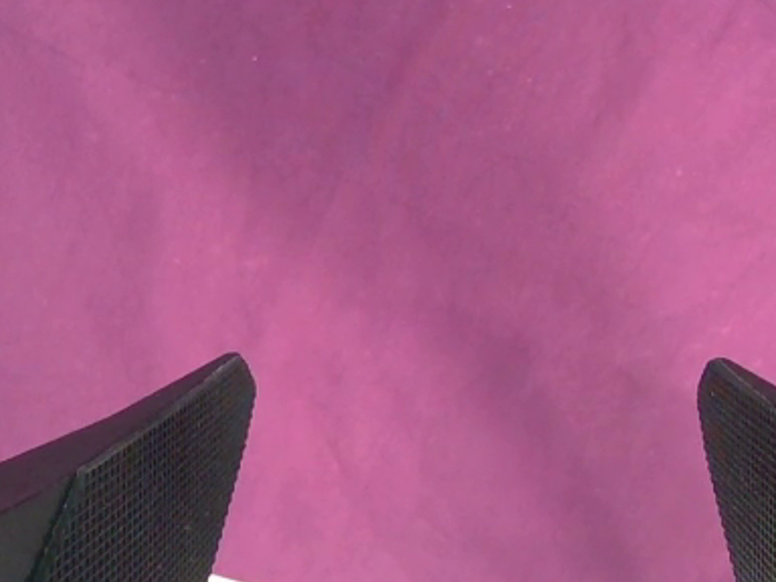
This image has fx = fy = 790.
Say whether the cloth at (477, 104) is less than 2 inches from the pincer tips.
No
